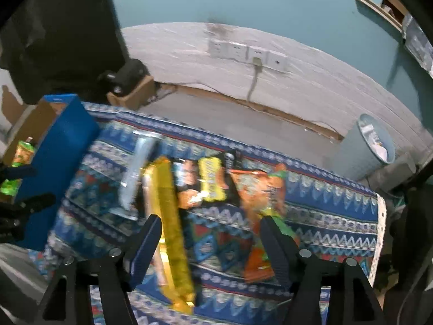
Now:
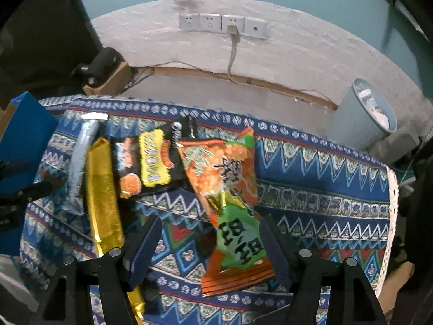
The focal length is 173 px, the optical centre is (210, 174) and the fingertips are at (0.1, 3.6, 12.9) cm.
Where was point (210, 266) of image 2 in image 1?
[247, 264]
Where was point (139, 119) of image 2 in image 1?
[193, 144]
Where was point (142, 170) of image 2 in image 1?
[203, 188]
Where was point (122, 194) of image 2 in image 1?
[182, 205]
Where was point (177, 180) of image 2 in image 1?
[229, 197]
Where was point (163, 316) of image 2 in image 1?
[202, 306]
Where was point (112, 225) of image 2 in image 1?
[175, 230]
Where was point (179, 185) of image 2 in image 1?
[227, 201]
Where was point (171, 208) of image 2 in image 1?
[218, 218]
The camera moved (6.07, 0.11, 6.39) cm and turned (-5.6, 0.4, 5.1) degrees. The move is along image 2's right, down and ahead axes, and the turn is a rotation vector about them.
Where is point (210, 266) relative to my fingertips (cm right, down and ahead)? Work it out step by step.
Match in image 1: (247, 264)
Lens distortion: too large to triangulate
Depth ≈ 14.4 cm
Right of the camera ≈ 0.0 cm
Down from the camera ≈ 8.4 cm
Offset = (right, down, depth) − fingertips = (0.0, 8.4, 14.4) − (0.1, 3.6, 12.9) = (-0.1, 4.8, 1.5) cm
Between the fingers? no
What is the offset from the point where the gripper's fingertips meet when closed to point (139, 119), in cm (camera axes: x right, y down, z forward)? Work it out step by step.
Match in image 1: (193, 144)
Lens distortion: too large to triangulate
Depth ≈ 21.3 cm
Right of the camera ≈ -9.6 cm
Down from the camera ≈ -7.6 cm
Offset = (right, down, depth) − fingertips = (-9.6, -7.6, 21.3) − (0.1, 3.6, 12.9) = (-9.7, -11.2, 8.4) cm
Between the fingers? no
